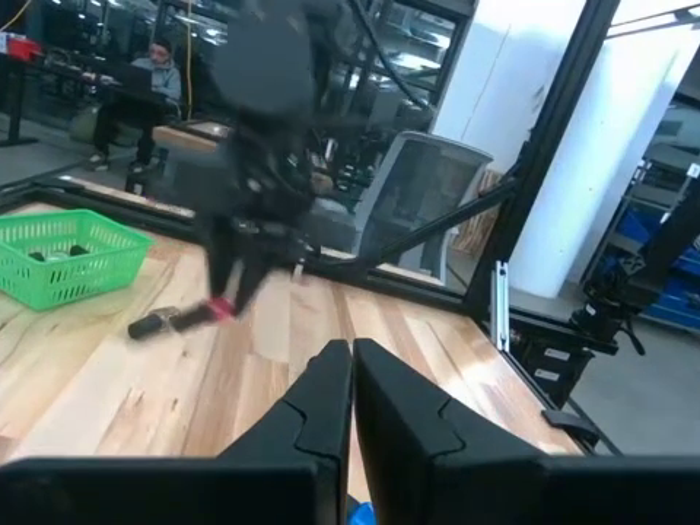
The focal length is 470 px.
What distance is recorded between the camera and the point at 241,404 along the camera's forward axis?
0.397 metres

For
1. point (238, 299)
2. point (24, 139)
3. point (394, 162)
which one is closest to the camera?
point (238, 299)

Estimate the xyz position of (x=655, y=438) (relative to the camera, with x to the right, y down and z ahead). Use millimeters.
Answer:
(1572, 910, 2540)

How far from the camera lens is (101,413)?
331mm

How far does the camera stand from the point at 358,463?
38.0 cm

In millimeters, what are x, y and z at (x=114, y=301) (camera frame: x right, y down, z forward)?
(-251, 41, 482)

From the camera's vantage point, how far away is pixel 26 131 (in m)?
3.831

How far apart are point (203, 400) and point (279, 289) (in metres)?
0.289

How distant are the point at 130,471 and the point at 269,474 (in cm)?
1.0

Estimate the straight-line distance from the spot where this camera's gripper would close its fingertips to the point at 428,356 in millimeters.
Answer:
527

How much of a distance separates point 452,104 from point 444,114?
9.6 cm

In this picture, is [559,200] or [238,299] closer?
[238,299]

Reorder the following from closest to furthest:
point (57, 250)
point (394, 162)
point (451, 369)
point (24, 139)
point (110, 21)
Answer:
1. point (57, 250)
2. point (451, 369)
3. point (394, 162)
4. point (110, 21)
5. point (24, 139)

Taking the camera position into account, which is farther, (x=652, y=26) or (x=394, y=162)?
(x=652, y=26)

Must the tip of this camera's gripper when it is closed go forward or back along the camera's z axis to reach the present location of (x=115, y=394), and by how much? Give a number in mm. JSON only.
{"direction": "forward", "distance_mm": 245}

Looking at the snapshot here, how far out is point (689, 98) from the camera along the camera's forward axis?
4.061 meters

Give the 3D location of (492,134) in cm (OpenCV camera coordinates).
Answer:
(106.6, -96.5, 367.1)

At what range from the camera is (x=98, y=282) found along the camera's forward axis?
470 mm

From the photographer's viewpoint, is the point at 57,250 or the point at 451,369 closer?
the point at 57,250

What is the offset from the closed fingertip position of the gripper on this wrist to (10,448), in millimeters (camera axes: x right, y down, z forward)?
(-214, 97, 166)

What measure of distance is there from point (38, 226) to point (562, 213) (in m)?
3.823

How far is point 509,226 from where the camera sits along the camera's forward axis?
783mm

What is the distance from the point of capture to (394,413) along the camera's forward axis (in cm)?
7.1

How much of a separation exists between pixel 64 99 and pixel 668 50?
4678 mm

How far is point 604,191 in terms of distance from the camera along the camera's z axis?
3.703m

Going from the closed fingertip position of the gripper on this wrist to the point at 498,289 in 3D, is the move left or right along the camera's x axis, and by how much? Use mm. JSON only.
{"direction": "right", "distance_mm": 238}

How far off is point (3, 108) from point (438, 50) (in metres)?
3.582
